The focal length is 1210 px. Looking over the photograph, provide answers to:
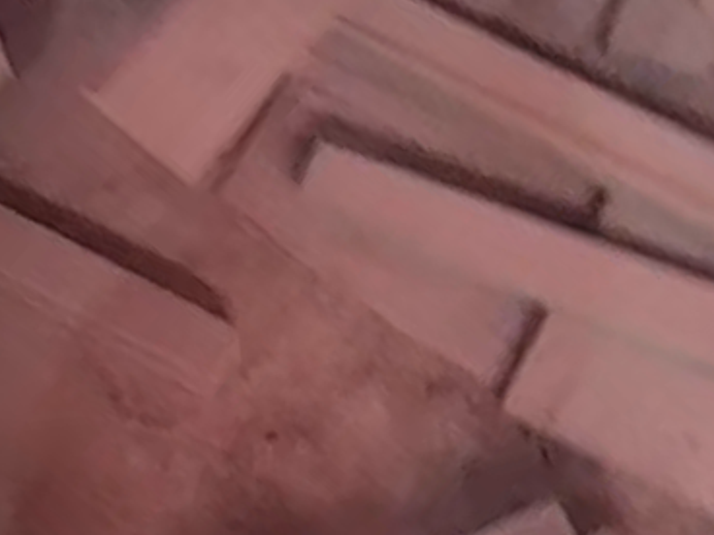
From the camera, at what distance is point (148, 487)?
1.40m

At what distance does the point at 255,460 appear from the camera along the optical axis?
1415mm

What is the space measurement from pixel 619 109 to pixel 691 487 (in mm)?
454

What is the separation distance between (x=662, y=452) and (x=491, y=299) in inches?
10.43

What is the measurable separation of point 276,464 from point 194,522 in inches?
4.63

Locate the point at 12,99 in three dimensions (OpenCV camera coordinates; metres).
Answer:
(-0.437, -0.213, 1.516)

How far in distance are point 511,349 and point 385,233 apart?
0.696 ft

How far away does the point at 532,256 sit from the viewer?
1.47 m

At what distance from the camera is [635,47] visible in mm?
1516

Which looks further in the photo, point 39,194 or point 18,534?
point 39,194

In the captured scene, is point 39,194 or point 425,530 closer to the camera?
point 425,530

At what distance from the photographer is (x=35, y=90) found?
5.025ft

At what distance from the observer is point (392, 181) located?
1.52 meters

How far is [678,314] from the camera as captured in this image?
55.46 inches

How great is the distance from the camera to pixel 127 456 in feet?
4.63

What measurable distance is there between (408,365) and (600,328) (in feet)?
0.75

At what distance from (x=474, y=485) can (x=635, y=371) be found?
22.8cm

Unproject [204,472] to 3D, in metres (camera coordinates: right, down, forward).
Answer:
(-0.181, 0.243, 1.408)

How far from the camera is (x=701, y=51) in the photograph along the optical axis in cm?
149.5

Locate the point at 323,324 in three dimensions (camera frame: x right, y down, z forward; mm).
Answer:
(-42, 71, 1477)
